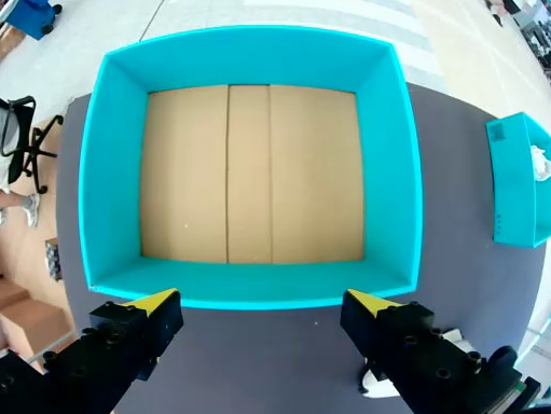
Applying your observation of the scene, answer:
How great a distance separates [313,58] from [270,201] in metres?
0.21

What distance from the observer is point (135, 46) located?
189 mm

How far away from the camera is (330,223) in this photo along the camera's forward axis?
339 millimetres

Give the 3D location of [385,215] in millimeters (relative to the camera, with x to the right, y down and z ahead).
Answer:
(146, 11, 279)

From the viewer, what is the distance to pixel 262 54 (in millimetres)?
250

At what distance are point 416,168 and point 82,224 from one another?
1.208 feet

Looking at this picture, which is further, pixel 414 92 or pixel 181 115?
pixel 414 92

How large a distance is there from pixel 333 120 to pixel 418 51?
0.40m

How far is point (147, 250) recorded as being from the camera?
0.32 m

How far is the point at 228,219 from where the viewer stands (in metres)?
0.33

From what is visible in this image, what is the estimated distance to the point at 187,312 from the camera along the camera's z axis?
1.078 ft

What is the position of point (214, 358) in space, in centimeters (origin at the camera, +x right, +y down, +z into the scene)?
(-10.6, 27.1, 33.2)

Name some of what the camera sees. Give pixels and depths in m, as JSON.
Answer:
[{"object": "shoebox", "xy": [245, 51], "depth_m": 0.240}]

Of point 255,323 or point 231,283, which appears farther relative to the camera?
point 255,323

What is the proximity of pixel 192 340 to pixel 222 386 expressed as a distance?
4.91 inches

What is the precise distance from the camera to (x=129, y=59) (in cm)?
21.1

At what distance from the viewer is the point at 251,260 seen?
1.087ft

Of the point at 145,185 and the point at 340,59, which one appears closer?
the point at 340,59
